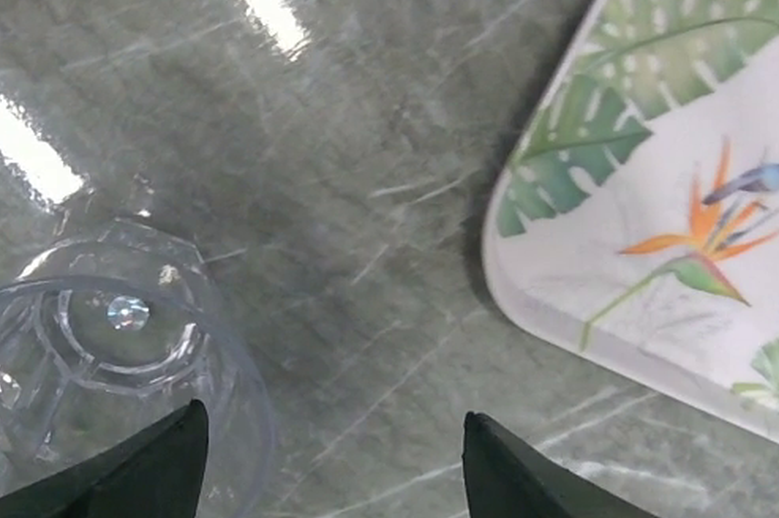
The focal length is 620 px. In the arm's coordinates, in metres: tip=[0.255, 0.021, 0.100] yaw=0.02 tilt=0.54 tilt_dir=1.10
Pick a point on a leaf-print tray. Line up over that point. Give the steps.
Leaf-print tray: at (673, 236)
Where the gripper would land: (276, 302)
Offset right in the image ≈ 0.162 m
Offset up in the image ≈ 0.020 m
Image right, in the arm's axes = (cos(yaw), sin(yaw)) = (cos(0.02), sin(0.02)) = (1.000, 0.020)
Image up, in the arm's axes = (-sin(yaw), cos(yaw)) = (-0.020, 1.000)
Move = offset right × image right + offset up × image up = 0.162 × (1.000, 0.020) + 0.020 × (-0.020, 1.000) = (0.162, 0.023) m
New position = tip + move = (0.255, 0.021) + (0.162, 0.023) = (0.417, 0.044) m
Length of the move = √(0.162² + 0.023²) = 0.164 m
Lined up before moving (within 0.02 m)? 0.164 ≥ 0.02, so no
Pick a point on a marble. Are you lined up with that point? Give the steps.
Marble: at (319, 120)
Where the gripper would land: (276, 302)
Offset right in the image ≈ 0.016 m
Offset up in the image ≈ 0.065 m
Image right, in the arm's axes = (cos(yaw), sin(yaw)) = (cos(0.02), sin(0.02)) = (1.000, 0.020)
Image up, in the arm's axes = (-sin(yaw), cos(yaw)) = (-0.020, 1.000)
Move = offset right × image right + offset up × image up = 0.016 × (1.000, 0.020) + 0.065 × (-0.020, 1.000) = (0.015, 0.065) m
New position = tip + move = (0.255, 0.021) + (0.015, 0.065) = (0.270, 0.086) m
Length of the move = √(0.015² + 0.065²) = 0.067 m
Lined up (within 0.02 m)? 0.067 ≥ 0.02, so no
